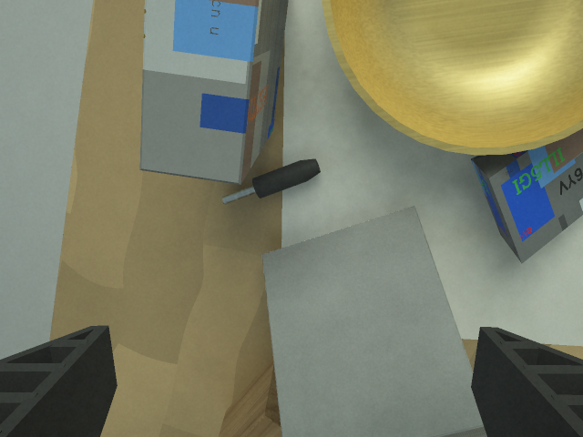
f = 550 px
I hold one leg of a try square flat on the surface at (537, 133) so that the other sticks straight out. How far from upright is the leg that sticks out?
~76°

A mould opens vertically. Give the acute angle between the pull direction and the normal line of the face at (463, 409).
~57°

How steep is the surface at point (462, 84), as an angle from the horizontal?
~31°

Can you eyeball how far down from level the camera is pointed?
~69°

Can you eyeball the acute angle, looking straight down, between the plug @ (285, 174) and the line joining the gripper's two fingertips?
~22°

